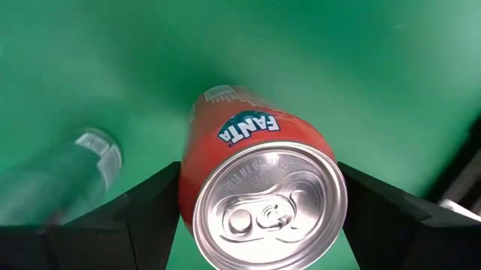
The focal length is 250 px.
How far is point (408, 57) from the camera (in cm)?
23.4
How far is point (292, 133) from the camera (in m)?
0.080
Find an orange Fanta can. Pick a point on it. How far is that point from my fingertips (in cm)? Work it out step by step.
Where the fingertips would meet: pixel (263, 174), depth ≈ 10.9 cm
Orange Fanta can: pixel (259, 188), depth ≈ 7.9 cm
Forward = object depth − fingertip depth = 7.9 − 10.9 = -3.0 cm
Right of the fingertips ≈ -0.4 cm
Down from the fingertips ≈ -0.1 cm
Straight-line distance = √(forward² + right² + down²) = √((-3.0)² + (-0.4)² + (-0.1)²) = 3.0 cm
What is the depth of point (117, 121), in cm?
20.0
